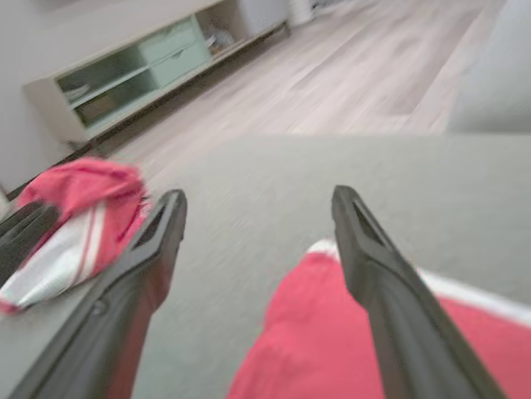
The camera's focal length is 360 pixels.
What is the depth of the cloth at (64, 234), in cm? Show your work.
True size ≈ 12.7 cm
Edges: (35, 179), (88, 278)
Size in pixels = √((88 − 35)² + (278 − 179)²) = 112 px
Depth = focal length × true size / size in pixels = 360 × 12.7 / 112 = 40.8 cm
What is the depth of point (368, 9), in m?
2.903
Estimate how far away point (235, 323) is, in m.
0.265
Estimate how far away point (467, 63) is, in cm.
140.1
